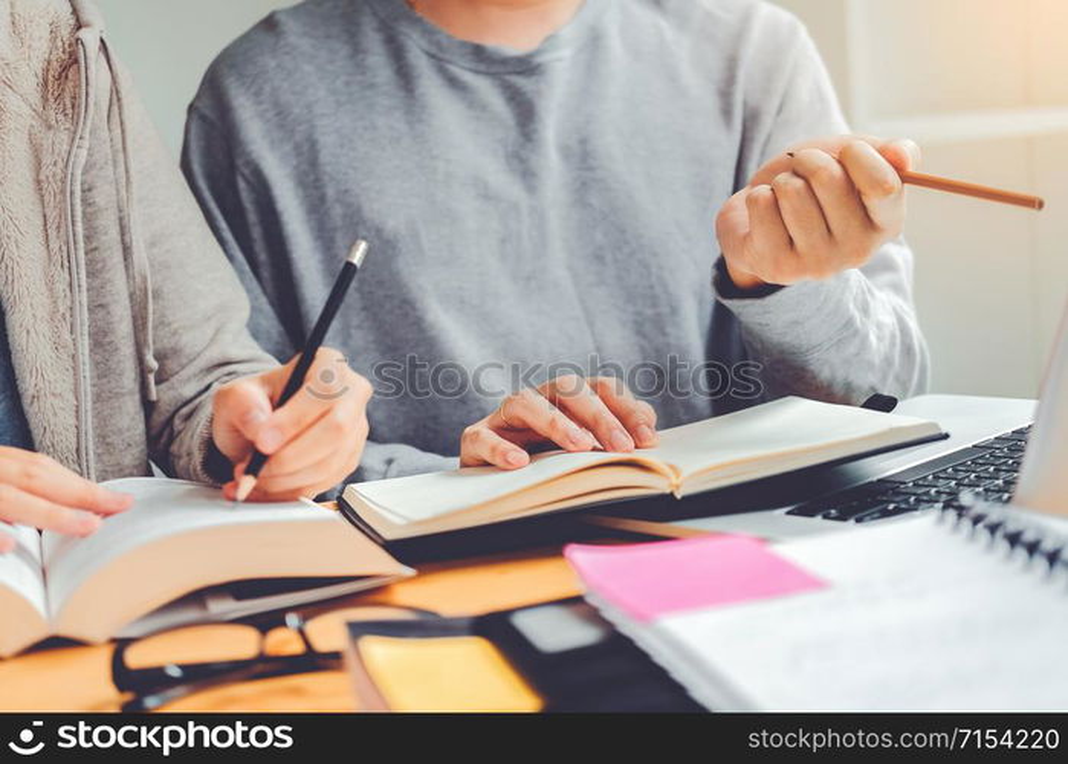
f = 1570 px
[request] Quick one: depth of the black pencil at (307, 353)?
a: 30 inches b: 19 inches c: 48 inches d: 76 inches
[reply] a: 30 inches
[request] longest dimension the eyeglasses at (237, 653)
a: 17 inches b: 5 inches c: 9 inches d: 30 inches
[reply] b: 5 inches
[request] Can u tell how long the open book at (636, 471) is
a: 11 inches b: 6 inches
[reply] a: 11 inches
